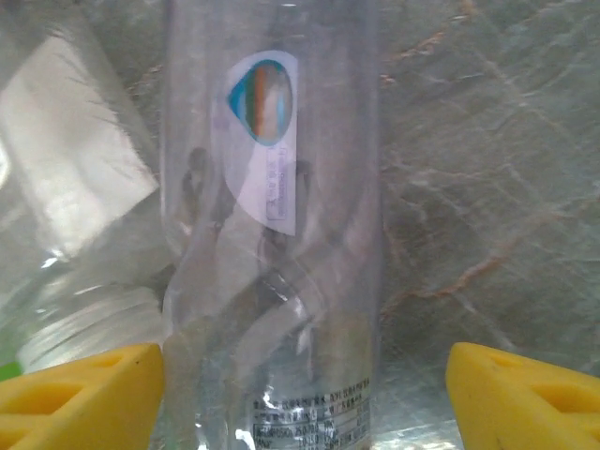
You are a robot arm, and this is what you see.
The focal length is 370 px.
How far should the hand move laterally to line up with the blue-and-orange oval sticker at (x=265, y=103), in mm? Positive means right.
=> -13
Does pointing the jaws straight at the blue-and-orange oval sticker at (x=265, y=103) require an upward or a downward shift in the gripper camera image?
=> up
Give me the depth of the blue-and-orange oval sticker at (x=265, y=103). Use mm.
=> 122
